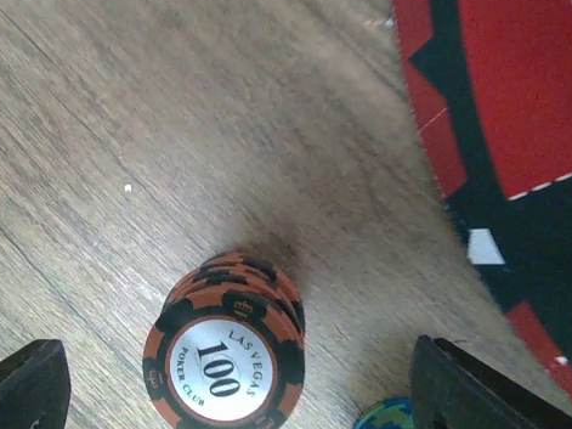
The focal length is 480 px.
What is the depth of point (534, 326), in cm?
15.3
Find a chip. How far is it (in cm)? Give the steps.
Pixel: (224, 350)
Endpoints: (155, 325), (293, 406)
Size in pixels = √((293 - 155)² + (406 - 325)²) = 160 px
Real size ≈ 3.9 cm
Depth = focal length × real size / size in pixels = 480 × 3.9 / 160 = 11.7 cm
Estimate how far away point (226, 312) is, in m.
0.113
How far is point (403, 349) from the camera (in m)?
0.162
